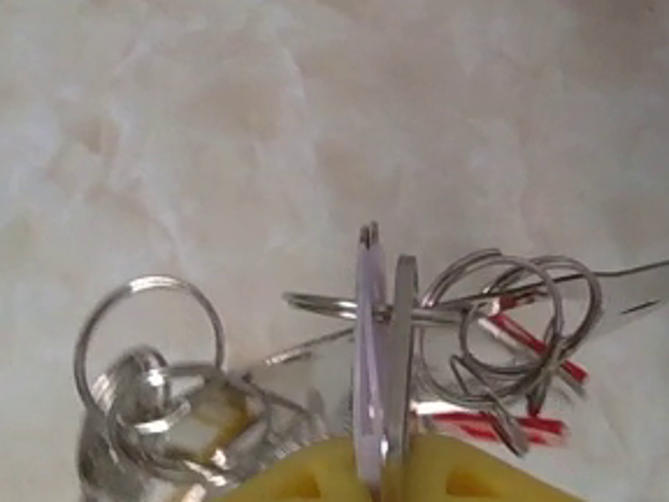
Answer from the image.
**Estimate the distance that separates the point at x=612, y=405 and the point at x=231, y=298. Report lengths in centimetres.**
13.5 cm.

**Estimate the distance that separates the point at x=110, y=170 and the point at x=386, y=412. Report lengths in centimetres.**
25.5 cm.

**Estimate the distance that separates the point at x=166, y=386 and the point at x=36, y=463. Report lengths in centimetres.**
4.6 cm.

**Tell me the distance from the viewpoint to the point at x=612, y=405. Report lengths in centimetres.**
31.6 cm.

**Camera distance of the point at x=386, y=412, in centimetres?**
8.4 cm.

